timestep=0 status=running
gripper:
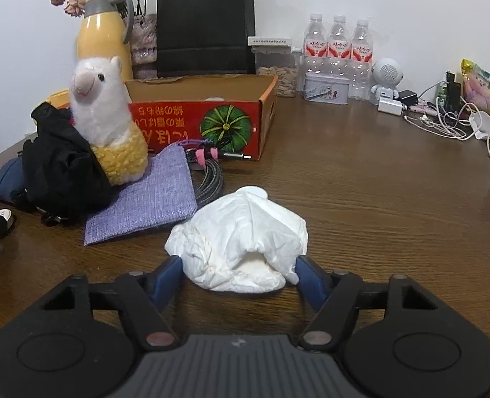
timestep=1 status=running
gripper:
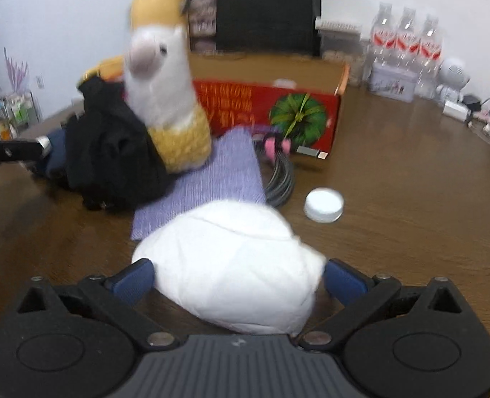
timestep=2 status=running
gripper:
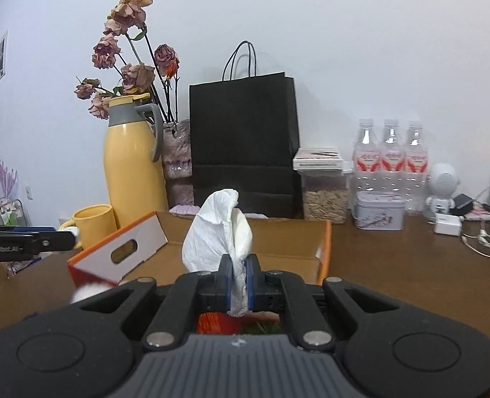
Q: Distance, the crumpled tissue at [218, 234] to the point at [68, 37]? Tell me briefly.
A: About 127.2 centimetres apart.
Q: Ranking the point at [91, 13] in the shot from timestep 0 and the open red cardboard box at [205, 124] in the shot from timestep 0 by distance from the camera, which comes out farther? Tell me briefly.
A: The point at [91, 13] in the shot from timestep 0, by depth.
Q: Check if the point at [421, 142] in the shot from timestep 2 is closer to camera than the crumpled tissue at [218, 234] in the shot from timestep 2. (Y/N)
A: N
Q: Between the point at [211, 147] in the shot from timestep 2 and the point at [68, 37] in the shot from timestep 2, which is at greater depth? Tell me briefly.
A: I'd go with the point at [68, 37] in the shot from timestep 2.
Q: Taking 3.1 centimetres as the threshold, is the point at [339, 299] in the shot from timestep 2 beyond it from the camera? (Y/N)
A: Y
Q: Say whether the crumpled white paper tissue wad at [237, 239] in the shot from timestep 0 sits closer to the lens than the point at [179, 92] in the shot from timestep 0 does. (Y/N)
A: Y
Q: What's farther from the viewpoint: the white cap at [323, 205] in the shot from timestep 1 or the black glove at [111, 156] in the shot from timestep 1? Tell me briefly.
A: The white cap lies farther out.
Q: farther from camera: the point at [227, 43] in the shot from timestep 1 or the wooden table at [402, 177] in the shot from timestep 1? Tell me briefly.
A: The point at [227, 43] in the shot from timestep 1.
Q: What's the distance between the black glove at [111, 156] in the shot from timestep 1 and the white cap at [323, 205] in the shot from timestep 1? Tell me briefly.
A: Around 15.5 centimetres.
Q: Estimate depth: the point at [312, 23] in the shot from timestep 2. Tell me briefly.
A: I'd estimate 54.5 centimetres.
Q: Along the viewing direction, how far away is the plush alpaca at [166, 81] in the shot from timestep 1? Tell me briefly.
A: 16.2 centimetres from the camera.
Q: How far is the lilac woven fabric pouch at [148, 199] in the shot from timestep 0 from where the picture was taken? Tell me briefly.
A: I'd estimate 20.9 centimetres.
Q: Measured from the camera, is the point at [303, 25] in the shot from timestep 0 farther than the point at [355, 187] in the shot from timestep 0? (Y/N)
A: Y
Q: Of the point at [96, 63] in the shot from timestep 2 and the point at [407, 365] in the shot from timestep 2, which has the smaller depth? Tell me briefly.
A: The point at [407, 365] in the shot from timestep 2, I think.
